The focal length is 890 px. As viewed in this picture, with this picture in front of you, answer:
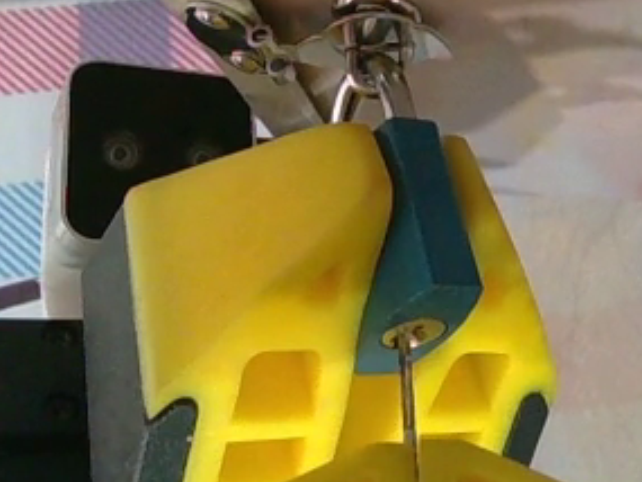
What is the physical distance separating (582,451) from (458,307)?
0.380 meters

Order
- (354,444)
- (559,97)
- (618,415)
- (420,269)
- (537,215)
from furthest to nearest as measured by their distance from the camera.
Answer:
(537,215) → (618,415) → (559,97) → (354,444) → (420,269)

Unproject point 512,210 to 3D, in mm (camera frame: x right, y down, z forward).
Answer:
(121, -19, 553)

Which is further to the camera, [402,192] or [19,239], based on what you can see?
[19,239]

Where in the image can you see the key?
(411, 429)

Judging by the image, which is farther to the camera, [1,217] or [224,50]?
[1,217]

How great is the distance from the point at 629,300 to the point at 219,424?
275 millimetres

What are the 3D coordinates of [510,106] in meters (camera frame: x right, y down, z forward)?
(0.034, -0.024, 0.155)

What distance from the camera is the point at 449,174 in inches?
4.27

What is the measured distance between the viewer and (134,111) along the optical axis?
0.632ft

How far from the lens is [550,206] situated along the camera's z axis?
45.4 cm

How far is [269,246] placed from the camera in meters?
0.107

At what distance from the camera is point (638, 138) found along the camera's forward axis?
0.559ft

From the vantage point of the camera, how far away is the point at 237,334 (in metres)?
0.104

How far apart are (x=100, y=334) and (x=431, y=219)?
58mm

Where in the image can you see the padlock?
(424, 253)

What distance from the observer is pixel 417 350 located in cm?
11.2

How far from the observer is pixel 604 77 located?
0.462 feet

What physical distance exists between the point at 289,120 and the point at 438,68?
3.0 cm
